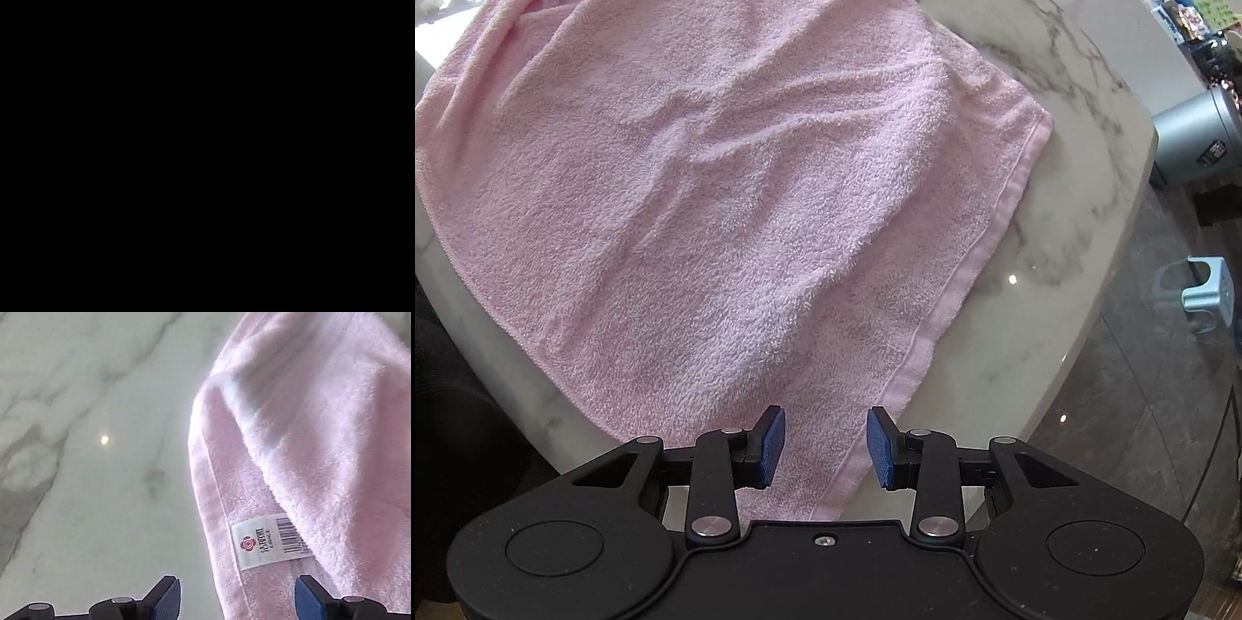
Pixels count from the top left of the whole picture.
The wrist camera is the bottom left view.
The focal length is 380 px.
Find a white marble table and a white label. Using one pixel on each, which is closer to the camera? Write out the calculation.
White marble table: at (54, 400), depth: about 27.1 cm
White label: at (265, 541), depth: about 22.7 cm
Compare the depths: 22.7 < 27.1
Answer: white label
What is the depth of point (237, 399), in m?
0.255
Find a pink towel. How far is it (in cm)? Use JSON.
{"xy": [408, 471], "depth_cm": 22.5}
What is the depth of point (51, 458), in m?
0.252
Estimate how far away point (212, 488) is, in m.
0.240
